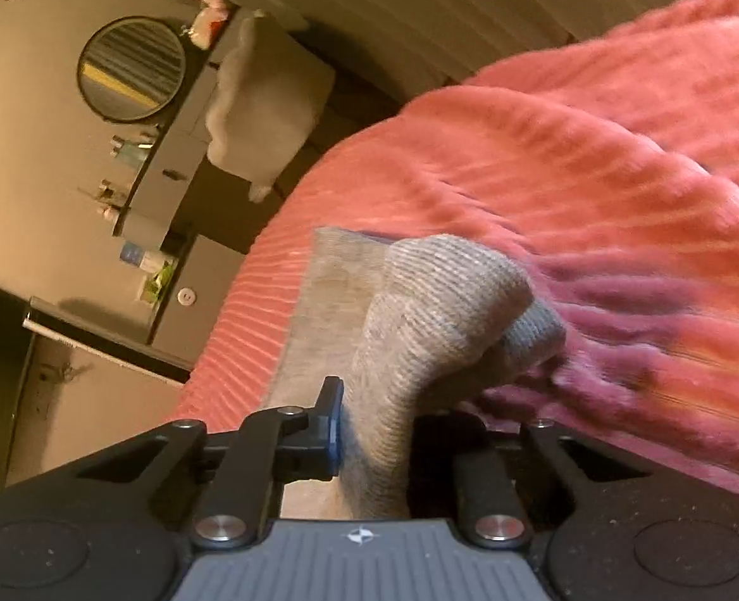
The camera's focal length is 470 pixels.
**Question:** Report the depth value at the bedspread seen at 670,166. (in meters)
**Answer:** 0.135 m

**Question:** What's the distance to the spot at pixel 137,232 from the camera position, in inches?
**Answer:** 53.0 in

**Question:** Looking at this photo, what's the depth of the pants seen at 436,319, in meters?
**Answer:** 0.088 m

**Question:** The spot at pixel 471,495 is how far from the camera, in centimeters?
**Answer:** 6.8 cm

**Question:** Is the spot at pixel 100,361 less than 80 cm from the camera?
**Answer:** nope

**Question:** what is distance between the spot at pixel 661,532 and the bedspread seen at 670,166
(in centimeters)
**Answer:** 13.0 cm

